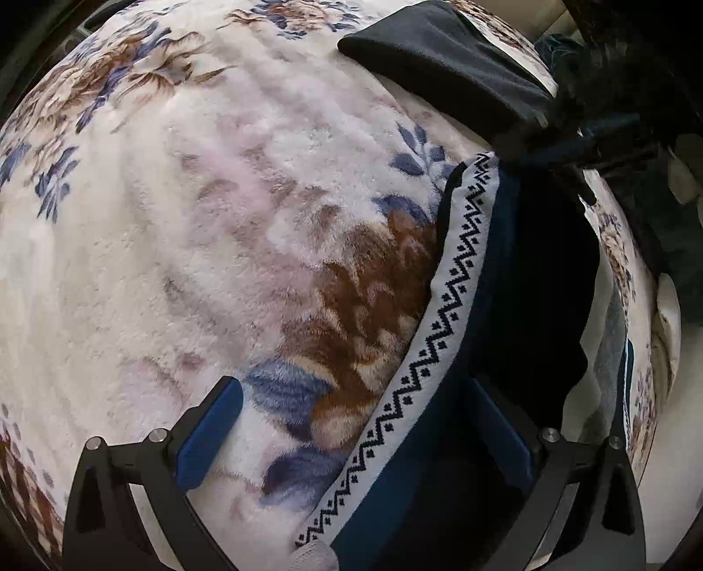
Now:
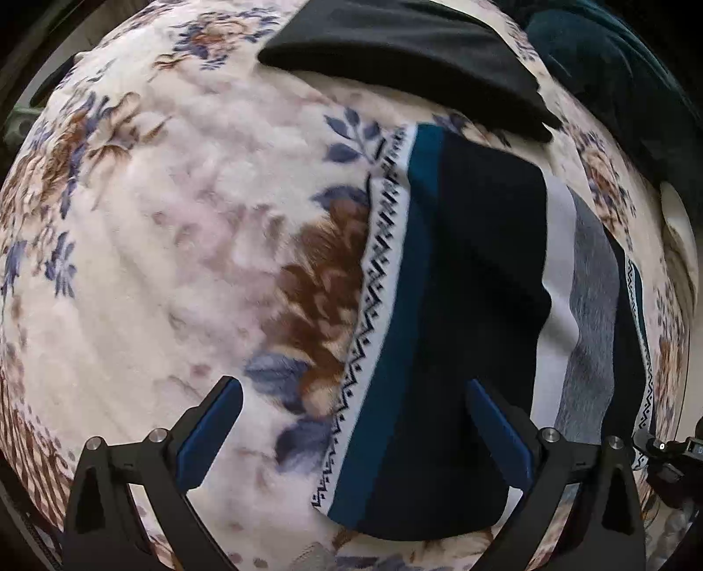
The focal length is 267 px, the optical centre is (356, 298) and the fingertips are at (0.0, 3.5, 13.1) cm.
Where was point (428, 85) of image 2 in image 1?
[493, 130]
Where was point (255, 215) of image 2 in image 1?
[306, 195]
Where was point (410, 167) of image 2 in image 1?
[496, 198]
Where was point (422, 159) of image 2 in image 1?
[504, 194]
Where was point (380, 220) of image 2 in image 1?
[461, 244]
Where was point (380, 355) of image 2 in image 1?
[435, 394]
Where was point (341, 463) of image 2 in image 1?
[356, 505]
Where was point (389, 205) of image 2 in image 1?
[471, 231]
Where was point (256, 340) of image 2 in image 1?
[272, 342]
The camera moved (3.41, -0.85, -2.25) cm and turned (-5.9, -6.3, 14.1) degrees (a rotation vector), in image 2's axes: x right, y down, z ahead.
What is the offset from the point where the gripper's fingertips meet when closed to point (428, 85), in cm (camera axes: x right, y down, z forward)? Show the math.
In image 1: (493, 130)
Lens distortion: too large to triangulate
Depth by eye ≈ 16.9 cm
Right of the camera ≈ 6.2 cm
Down from the camera ≈ -18.3 cm
From the fingertips = (right, down, depth) − fingertips = (6.2, -18.3, 16.9) − (0.0, 3.5, 13.1) = (6.2, -21.8, 3.8) cm
Between the fingers? no
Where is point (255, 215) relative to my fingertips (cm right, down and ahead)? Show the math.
In image 1: (306, 195)
Lens distortion: too large to triangulate
Depth by eye ≈ 14.2 cm
Right of the camera ≈ -5.8 cm
Down from the camera ≈ -4.8 cm
From the fingertips = (right, down, depth) − fingertips = (-5.8, -4.8, 14.2) − (0.0, 3.5, 13.1) = (-5.8, -8.3, 1.1) cm
Between the fingers? no
